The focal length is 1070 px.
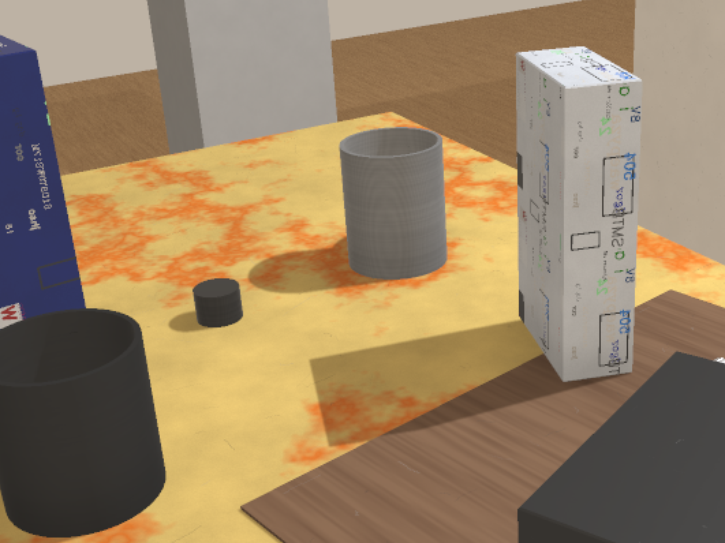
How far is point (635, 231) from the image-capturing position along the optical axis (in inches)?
22.04

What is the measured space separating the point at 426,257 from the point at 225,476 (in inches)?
10.21

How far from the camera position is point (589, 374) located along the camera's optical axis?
0.590 metres

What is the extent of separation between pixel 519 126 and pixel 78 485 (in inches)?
12.21

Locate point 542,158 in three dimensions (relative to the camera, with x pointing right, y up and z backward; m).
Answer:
(0.097, 0.061, -0.575)

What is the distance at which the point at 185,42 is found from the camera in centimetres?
267.4

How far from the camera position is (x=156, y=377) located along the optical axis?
24.96 inches

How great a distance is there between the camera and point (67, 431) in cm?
47.6

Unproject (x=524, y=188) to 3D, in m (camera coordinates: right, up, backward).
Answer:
(0.094, 0.048, -0.617)

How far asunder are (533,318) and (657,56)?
0.703m

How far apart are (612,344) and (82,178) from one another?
59.0 centimetres

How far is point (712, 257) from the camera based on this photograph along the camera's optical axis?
48.36 inches

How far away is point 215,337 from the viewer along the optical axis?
0.676 meters

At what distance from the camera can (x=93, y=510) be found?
495 millimetres

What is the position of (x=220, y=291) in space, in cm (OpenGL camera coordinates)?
(-9.1, -1.3, -68.9)

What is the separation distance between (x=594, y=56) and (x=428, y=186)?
17.4 centimetres

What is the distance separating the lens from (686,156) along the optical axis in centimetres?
122.9
